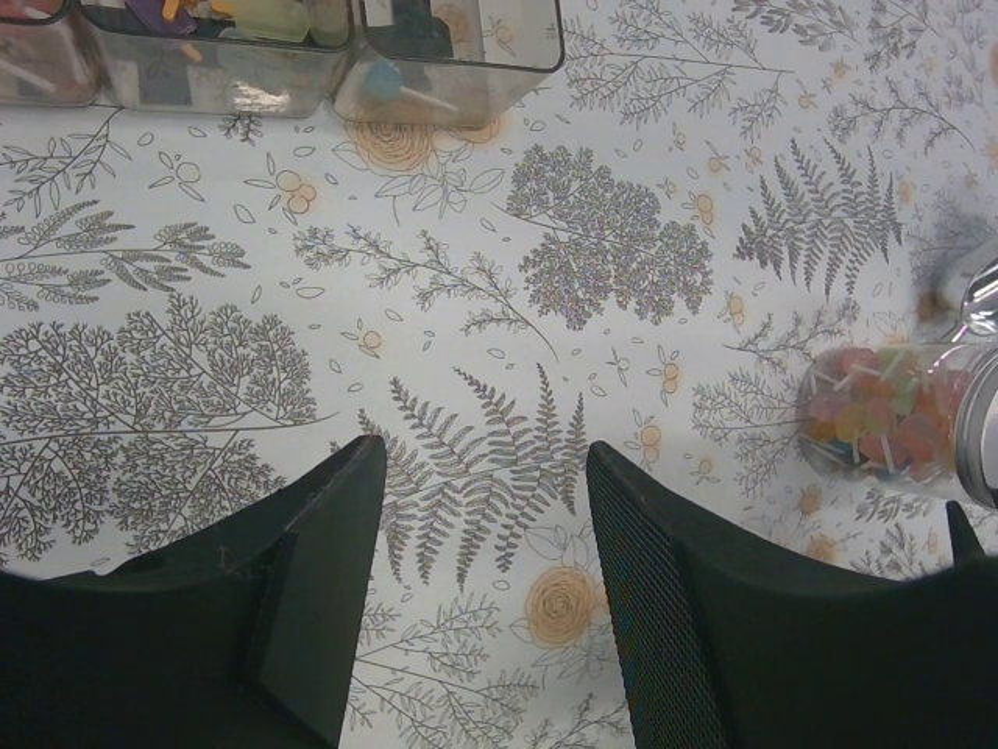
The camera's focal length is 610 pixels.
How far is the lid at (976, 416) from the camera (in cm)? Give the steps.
Physical span ≈ 6.9 cm
Endpoints: (976, 365), (976, 501)
Span in the image = 501 - 365 = 136 px
Depth = focal length * physical span / span in the image = 610 * 6.9 / 136 = 30.9 cm
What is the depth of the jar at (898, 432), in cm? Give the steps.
Physical span ≈ 8.3 cm
Endpoints: (898, 347), (898, 490)
Span in the image = 490 - 347 = 143 px
Depth = focal length * physical span / span in the image = 610 * 8.3 / 143 = 35.4 cm
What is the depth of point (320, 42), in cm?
24.7
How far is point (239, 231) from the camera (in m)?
0.239
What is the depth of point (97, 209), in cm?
21.9
